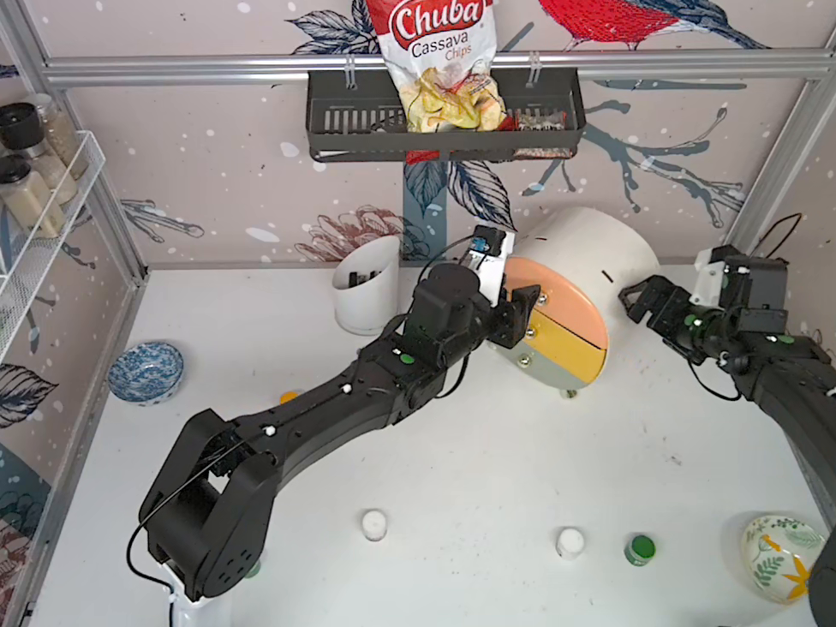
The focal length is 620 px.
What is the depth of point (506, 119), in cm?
91.6
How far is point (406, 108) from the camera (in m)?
0.89
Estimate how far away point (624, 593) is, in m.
0.85
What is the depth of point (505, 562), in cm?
86.0
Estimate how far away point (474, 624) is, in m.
0.82
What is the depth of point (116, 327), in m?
1.20
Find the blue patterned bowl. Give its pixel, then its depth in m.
(146, 373), 1.048 m
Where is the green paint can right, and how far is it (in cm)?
(641, 551), 83.9 cm
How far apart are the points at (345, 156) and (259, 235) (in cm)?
37.4
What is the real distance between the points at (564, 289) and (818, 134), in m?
0.54
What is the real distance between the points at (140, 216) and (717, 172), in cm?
108.5
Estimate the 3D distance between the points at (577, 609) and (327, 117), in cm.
78.3
